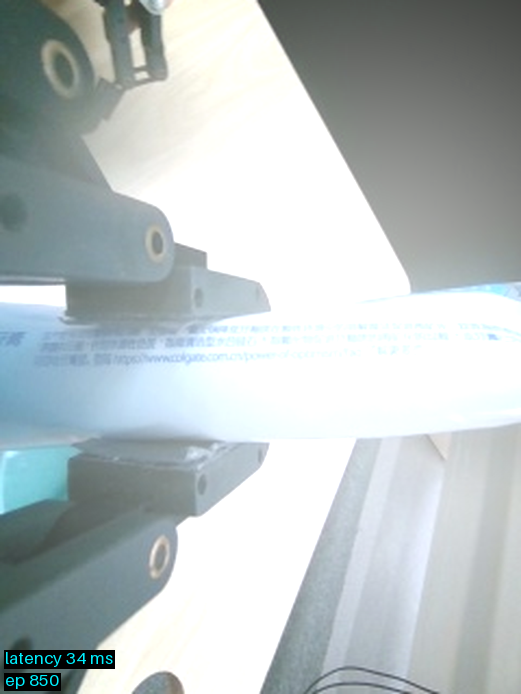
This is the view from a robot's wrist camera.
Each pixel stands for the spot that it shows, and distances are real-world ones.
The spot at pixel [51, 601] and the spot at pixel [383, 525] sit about 185.4 centimeters from each other.
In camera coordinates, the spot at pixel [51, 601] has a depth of 5.1 centimeters.
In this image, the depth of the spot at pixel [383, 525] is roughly 173.4 centimeters.
